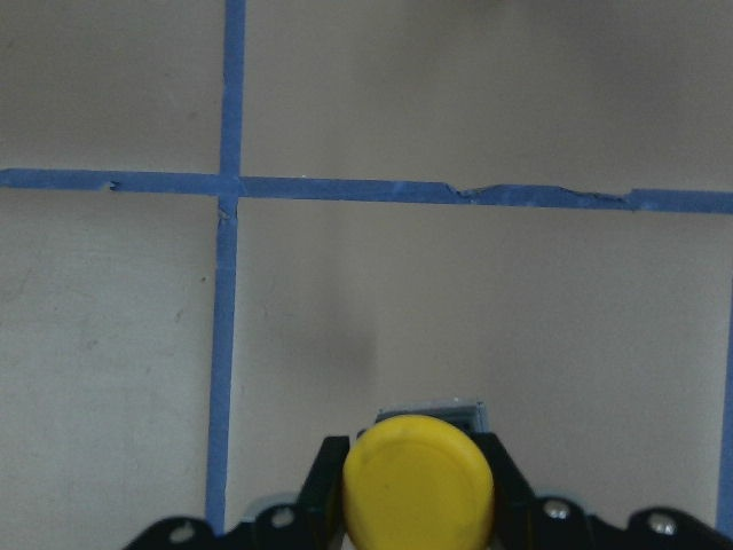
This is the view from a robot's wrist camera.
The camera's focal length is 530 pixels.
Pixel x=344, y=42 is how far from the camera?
24.9 centimeters
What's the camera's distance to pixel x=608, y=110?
24.1 centimeters
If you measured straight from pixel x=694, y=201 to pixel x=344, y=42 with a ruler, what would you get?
17.5 centimeters
